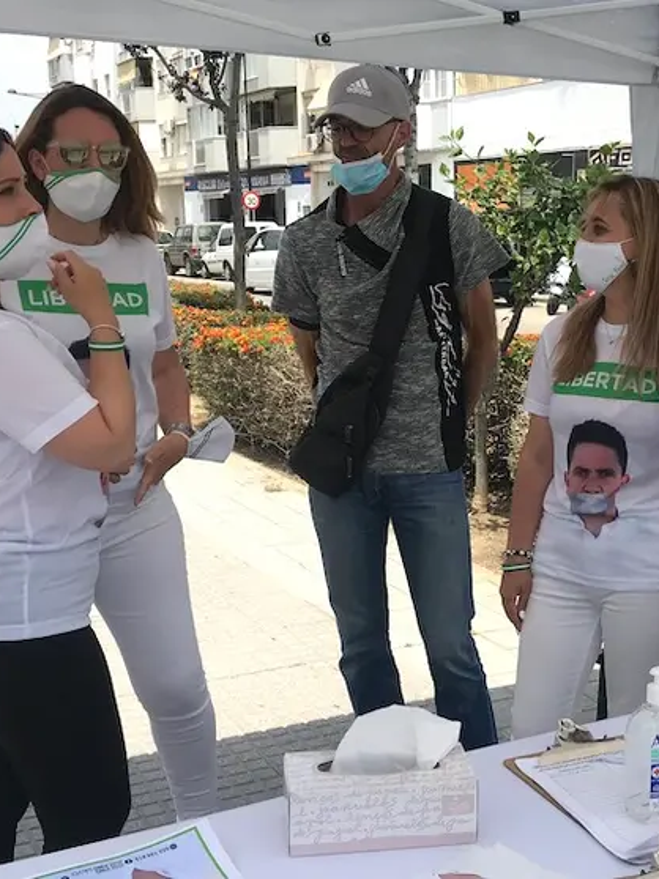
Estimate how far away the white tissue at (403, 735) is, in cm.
145.8
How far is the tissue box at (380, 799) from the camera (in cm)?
142.0
